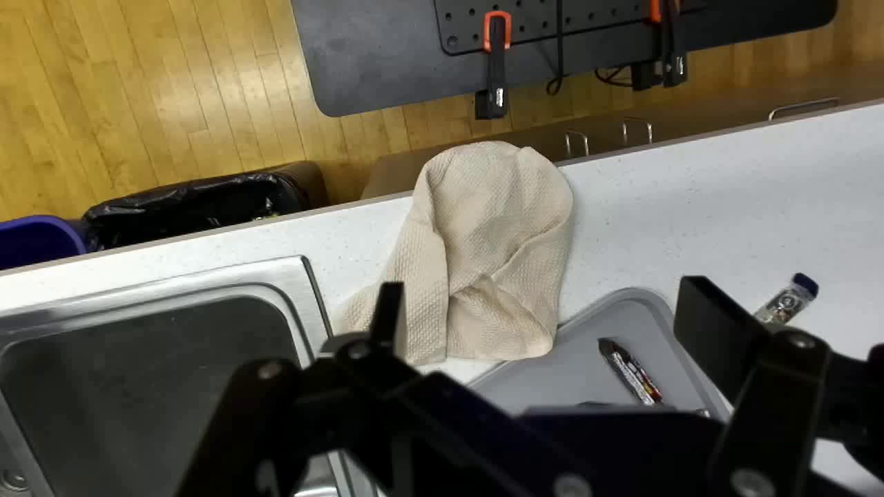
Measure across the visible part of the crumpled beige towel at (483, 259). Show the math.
Real span: about 29.1 cm
Opposite edges: (429, 364), (539, 153)
Span in pixels = sqrt((539 - 429)^2 + (364 - 153)^2) = 238 px
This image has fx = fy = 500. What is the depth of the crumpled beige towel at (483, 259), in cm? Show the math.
Depth = focal length * real span / span in pixels = 500 * 29.1 / 238 = 61.1 cm
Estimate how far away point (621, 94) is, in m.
1.401
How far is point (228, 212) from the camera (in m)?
0.940
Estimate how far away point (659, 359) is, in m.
0.664
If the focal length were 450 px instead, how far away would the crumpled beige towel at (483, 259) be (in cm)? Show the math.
Depth = focal length * real span / span in pixels = 450 * 29.1 / 238 = 55.0 cm
